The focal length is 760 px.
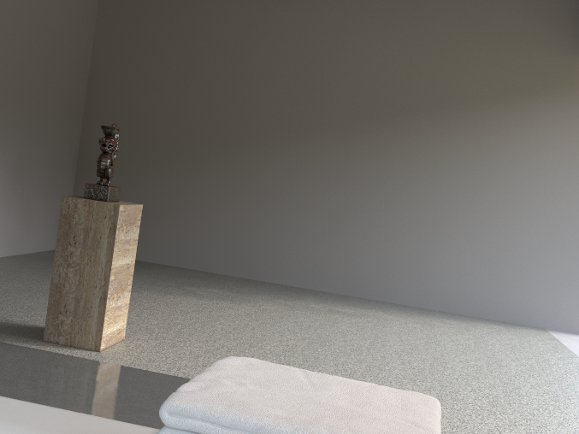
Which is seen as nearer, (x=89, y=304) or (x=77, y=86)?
(x=89, y=304)

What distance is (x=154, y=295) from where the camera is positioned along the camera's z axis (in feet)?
17.4

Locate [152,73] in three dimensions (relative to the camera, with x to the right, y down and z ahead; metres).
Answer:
(-1.28, -1.35, 7.06)

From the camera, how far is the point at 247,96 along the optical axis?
22.8 ft

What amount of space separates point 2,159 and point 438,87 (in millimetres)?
3716

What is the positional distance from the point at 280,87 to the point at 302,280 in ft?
5.80

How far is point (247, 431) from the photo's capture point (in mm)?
828

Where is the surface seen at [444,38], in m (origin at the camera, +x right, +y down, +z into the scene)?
(1.35, -1.56, 6.70)

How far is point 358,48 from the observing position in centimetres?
680

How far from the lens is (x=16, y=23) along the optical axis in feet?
18.7

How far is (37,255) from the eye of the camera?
251 inches

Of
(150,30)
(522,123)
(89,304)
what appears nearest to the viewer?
(89,304)

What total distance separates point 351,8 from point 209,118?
1.61 metres

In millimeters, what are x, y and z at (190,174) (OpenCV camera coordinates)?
(-925, -394, 7030)

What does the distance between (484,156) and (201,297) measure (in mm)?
2832

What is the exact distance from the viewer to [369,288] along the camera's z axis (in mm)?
6829

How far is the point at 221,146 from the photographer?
6.98 metres

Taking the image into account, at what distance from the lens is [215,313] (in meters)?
4.97

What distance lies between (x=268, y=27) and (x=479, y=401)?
4.28 metres

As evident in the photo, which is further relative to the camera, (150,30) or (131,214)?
(150,30)

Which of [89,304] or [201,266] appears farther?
[201,266]

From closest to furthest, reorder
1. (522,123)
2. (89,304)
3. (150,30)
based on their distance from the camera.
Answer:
1. (89,304)
2. (522,123)
3. (150,30)

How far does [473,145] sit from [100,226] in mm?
4100
